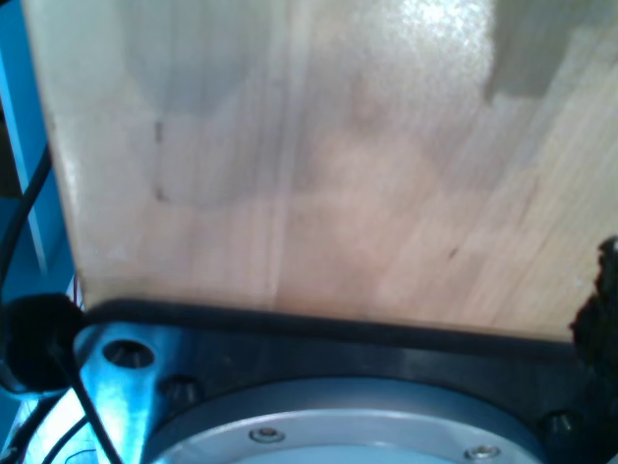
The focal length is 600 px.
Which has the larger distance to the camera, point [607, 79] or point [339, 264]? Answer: point [339, 264]
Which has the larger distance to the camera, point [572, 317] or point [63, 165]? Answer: point [572, 317]
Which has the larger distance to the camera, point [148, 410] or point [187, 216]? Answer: point [148, 410]
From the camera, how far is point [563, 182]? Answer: 0.113 metres
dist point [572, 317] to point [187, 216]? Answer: 0.090 metres
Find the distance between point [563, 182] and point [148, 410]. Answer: 0.115 metres
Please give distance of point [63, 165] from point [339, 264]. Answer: 0.058 metres
